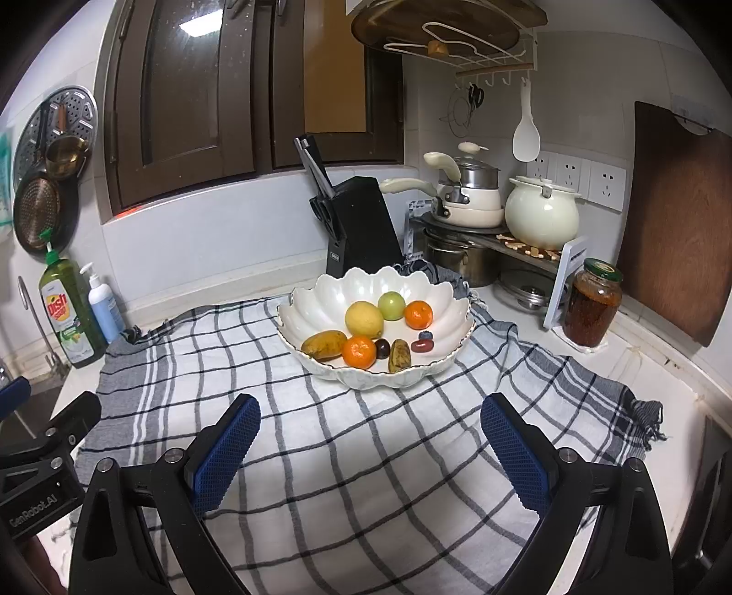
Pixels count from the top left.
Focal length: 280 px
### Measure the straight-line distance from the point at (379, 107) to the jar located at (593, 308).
692 millimeters.

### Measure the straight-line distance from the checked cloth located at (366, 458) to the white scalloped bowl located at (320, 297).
299 millimeters.

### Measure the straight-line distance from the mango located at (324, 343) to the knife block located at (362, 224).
286 millimeters.

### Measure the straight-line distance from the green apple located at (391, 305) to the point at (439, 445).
251 millimeters.

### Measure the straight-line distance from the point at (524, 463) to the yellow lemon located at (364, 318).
356 millimeters.

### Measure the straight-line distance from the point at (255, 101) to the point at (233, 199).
245 millimeters.

